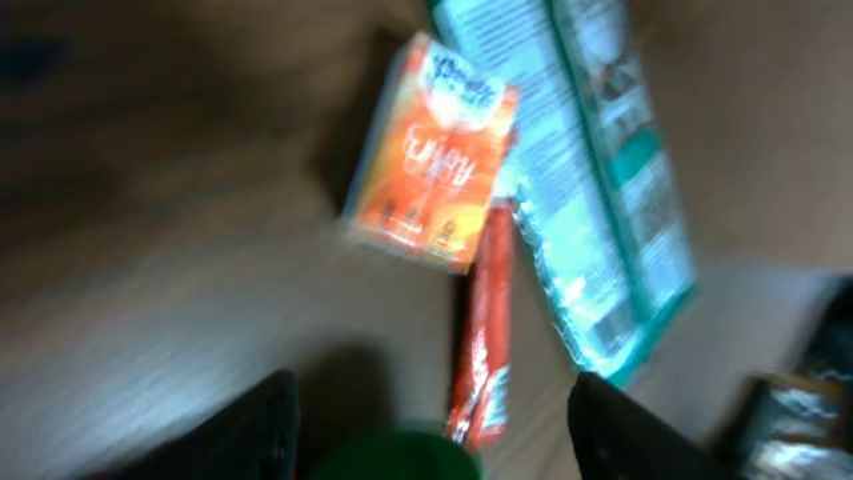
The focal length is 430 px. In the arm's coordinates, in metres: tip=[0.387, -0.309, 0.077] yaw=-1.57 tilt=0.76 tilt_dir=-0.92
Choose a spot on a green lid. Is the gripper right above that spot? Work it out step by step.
Green lid: at (413, 455)
Spot straight below the gripper: (293, 324)
Error right in the image ≈ 0.035 m
Error up in the image ≈ -0.048 m
Image right, in the arm's axes = (cos(yaw), sin(yaw)) = (cos(-1.57), sin(-1.57)) = (0.001, -1.000)
Image up, in the arm's axes = (-sin(yaw), cos(yaw)) = (1.000, 0.001)
Move = error right × image right + error up × image up = 0.035 × (0.001, -1.000) + (-0.048) × (1.000, 0.001) = (-0.048, -0.035) m
Goal = tip + move = (0.387, -0.309) + (-0.048, -0.035) = (0.339, -0.344) m
Distance to move = √((-0.048)² + (-0.035)²) = 0.059 m
Lined up (within 0.02 m)? 0.059 ≥ 0.02, so no
